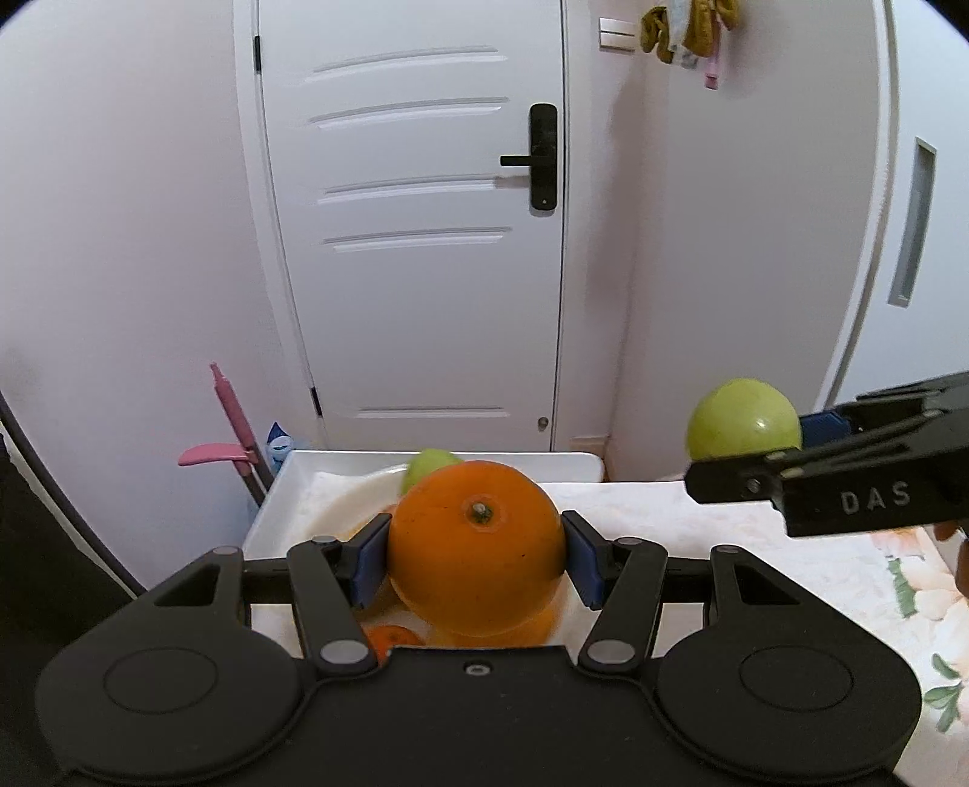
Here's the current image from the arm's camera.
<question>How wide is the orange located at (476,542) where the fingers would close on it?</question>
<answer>I'd estimate 5.1 centimeters.</answer>
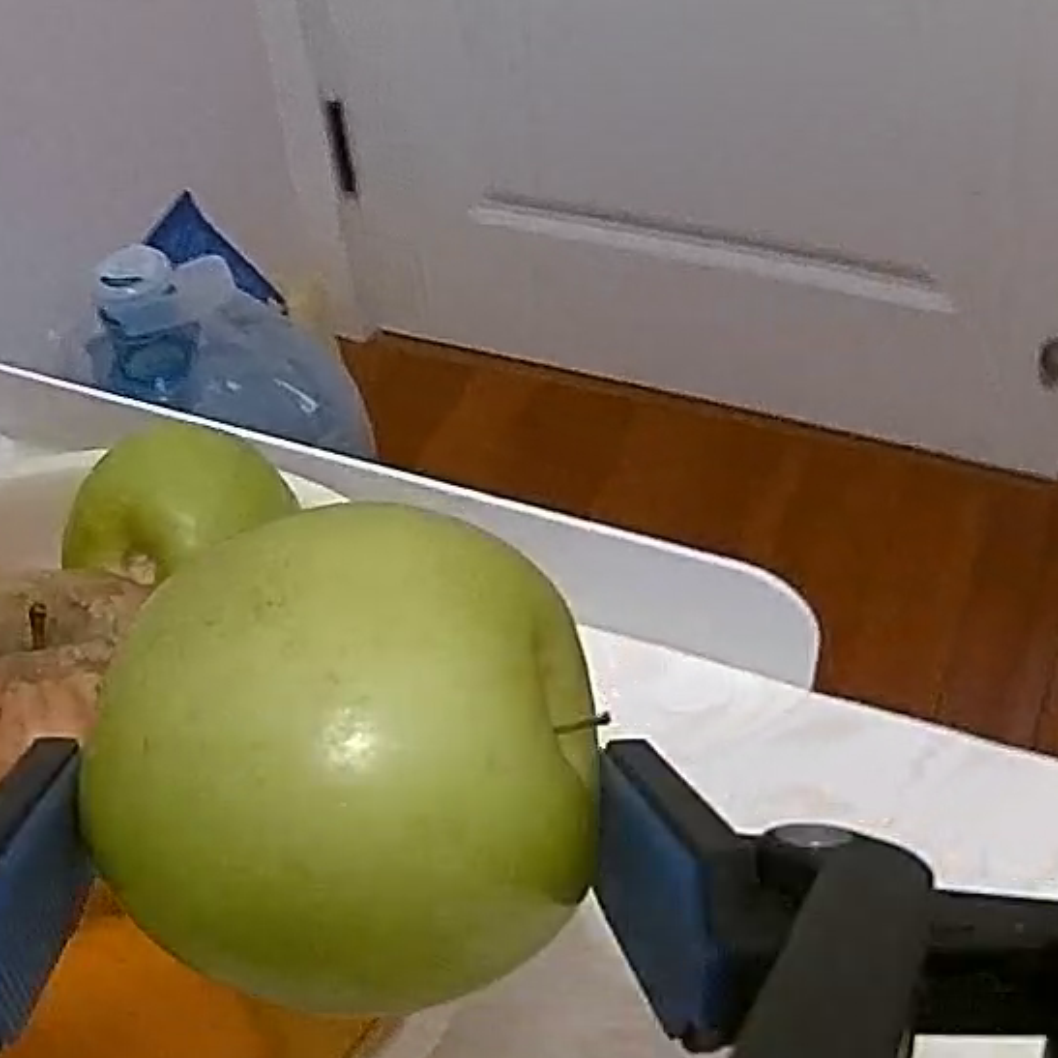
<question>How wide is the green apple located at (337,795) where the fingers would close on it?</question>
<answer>I'd estimate 4.5 centimeters.</answer>
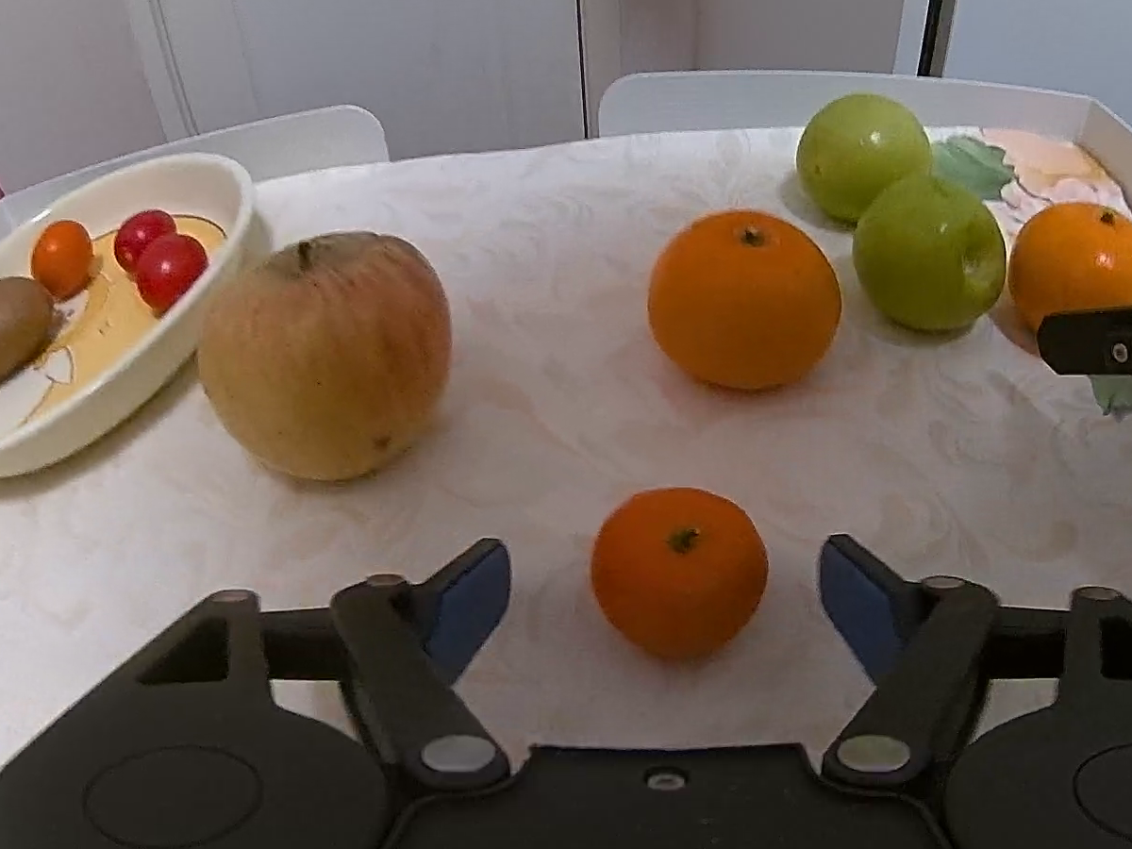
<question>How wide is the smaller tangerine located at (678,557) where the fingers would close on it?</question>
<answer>I'd estimate 3.7 centimeters.</answer>
